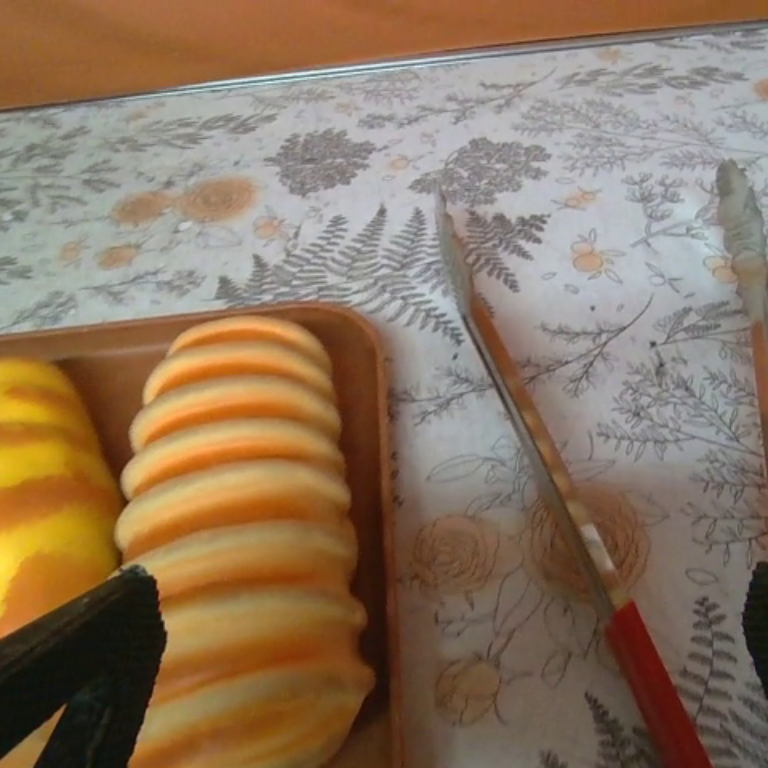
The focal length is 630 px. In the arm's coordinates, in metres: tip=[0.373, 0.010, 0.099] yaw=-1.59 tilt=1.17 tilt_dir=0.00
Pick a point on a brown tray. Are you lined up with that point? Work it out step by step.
Brown tray: pixel (108, 359)
Spot straight below the gripper: (473, 727)
Offset right in the image ~ -0.143 m
Offset up in the image ~ 0.134 m
Image right, in the arm's axes = (cos(yaw), sin(yaw)) = (cos(-1.59), sin(-1.59)) = (-0.019, -1.000)
Image up, in the arm's axes = (-sin(yaw), cos(yaw)) = (1.000, -0.019)
Move = offset right * image right + offset up * image up = -0.143 * (-0.019, -1.000) + 0.134 * (1.000, -0.019) = (0.137, 0.140) m
Goal = tip + move = (0.373, 0.010) + (0.137, 0.140) = (0.510, 0.150) m
Length of the move = sqrt(0.137**2 + 0.140**2) = 0.196 m
Lined up (within 0.02 m)? 0.196 >= 0.02, so no
